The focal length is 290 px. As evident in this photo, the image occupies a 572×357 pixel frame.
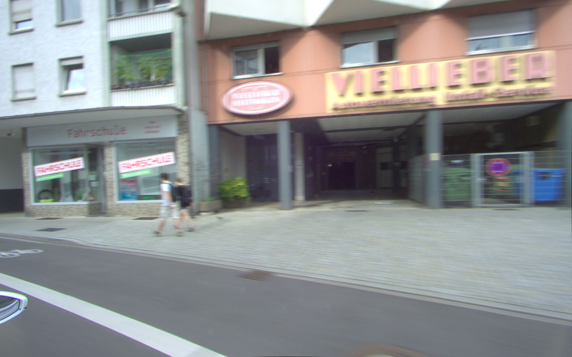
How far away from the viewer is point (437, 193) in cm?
1068

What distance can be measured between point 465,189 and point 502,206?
1.44m

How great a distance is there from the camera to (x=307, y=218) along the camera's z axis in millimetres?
9682

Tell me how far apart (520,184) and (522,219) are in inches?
128

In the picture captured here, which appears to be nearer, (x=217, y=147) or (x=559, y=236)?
(x=559, y=236)

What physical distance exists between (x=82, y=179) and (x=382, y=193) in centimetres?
1652

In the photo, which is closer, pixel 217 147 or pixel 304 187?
pixel 217 147

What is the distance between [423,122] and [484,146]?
7023mm

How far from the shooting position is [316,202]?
14626mm

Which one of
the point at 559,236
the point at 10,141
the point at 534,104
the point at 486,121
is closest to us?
the point at 559,236

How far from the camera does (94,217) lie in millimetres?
11706

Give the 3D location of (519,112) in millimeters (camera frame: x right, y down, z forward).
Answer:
(9451, -2795, 11847)

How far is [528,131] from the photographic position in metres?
12.1

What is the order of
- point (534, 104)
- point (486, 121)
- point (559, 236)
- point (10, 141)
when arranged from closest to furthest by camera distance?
point (559, 236)
point (534, 104)
point (486, 121)
point (10, 141)

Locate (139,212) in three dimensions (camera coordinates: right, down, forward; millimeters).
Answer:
(-5848, 1113, 11665)

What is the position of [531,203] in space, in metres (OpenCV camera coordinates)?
(8.56, 0.64, 10.20)

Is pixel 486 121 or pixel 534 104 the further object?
pixel 486 121

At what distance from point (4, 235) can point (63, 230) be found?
1.94 meters

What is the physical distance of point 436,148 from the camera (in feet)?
35.0

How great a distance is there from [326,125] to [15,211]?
17.1 meters

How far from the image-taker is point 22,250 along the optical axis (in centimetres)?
712

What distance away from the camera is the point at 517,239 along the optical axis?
20.7 ft

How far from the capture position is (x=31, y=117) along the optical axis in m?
11.2
